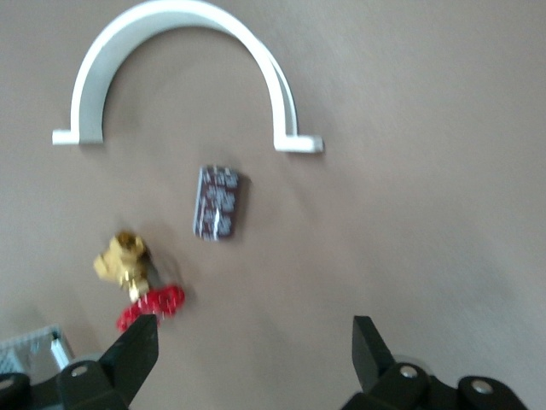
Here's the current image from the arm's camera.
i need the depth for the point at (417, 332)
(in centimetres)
Depth: 22.8 centimetres.

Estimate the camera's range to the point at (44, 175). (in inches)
That's 11.2 inches.

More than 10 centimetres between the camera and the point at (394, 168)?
Yep

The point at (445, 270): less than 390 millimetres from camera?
Yep

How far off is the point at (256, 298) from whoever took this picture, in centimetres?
About 25.4 centimetres.

